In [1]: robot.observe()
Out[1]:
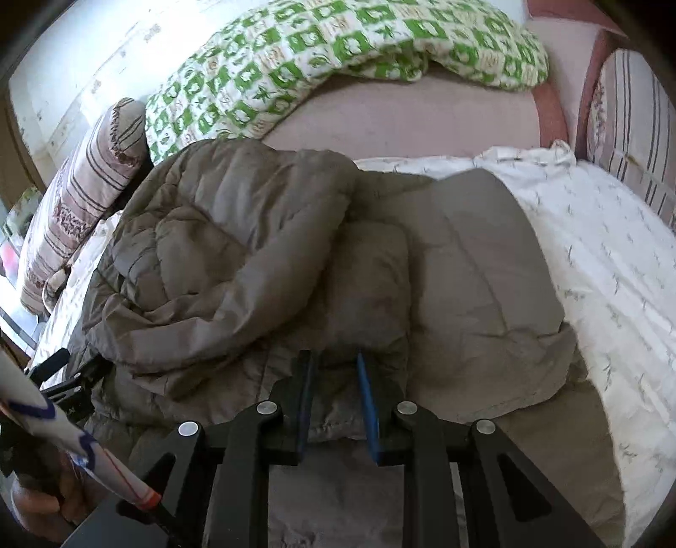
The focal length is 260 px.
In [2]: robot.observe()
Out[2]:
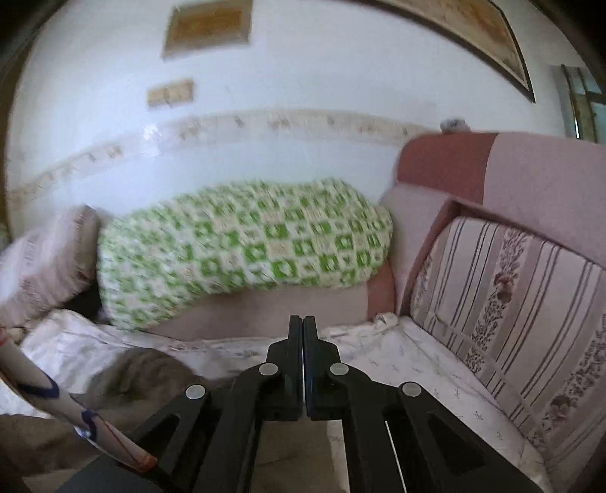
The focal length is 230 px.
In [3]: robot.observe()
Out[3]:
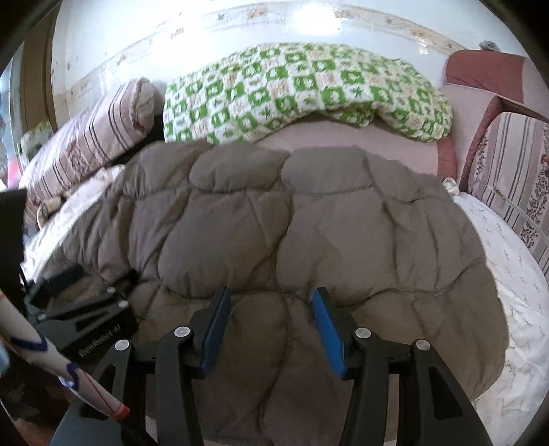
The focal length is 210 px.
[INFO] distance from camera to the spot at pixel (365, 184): 18.0 cm
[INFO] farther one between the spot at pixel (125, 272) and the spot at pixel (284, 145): the spot at pixel (284, 145)
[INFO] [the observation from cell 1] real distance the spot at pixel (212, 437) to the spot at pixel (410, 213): 17.6 cm
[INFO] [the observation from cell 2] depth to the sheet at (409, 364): 44.1 cm
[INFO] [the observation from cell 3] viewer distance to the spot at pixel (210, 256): 14.8 cm
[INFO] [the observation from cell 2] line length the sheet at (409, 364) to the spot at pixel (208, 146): 84.3 cm
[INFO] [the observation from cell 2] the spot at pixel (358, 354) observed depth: 49.0 cm
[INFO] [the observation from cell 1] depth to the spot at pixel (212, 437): 6.5 cm
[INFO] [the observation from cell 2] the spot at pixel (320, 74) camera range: 61.7 cm
